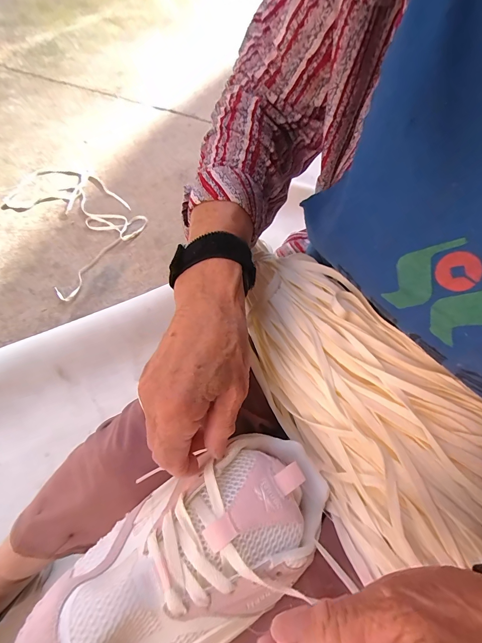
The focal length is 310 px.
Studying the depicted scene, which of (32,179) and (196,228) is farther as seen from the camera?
(32,179)

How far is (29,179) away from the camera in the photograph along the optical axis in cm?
110.8

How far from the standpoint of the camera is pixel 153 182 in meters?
1.08

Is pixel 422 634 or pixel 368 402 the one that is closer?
pixel 422 634

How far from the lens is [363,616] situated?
12.1 cm

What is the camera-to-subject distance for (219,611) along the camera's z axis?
184mm

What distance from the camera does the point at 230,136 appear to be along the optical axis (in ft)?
0.81

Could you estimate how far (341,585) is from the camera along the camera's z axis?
20.9 centimetres

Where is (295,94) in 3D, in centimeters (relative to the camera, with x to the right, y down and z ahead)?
(4.2, -17.1, 24.0)

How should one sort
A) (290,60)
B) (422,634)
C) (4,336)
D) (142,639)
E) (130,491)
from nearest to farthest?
(422,634)
(142,639)
(290,60)
(130,491)
(4,336)

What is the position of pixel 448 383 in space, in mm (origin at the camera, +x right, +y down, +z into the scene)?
(165, 50, 237)

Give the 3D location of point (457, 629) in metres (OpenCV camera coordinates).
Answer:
(0.081, 0.115, 0.106)

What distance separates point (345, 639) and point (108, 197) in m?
1.18

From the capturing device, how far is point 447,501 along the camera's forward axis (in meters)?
0.21

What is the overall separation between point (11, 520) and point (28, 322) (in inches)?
17.11

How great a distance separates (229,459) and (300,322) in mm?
129

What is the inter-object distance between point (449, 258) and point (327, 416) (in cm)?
14.9

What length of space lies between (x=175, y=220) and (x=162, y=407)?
0.86 m

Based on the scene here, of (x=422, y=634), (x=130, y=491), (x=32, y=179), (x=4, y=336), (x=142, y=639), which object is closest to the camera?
(x=422, y=634)

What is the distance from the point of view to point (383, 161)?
0.19m

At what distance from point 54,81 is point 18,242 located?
125.9 cm

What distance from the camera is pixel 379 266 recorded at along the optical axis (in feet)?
0.73

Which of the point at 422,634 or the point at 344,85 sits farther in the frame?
the point at 344,85
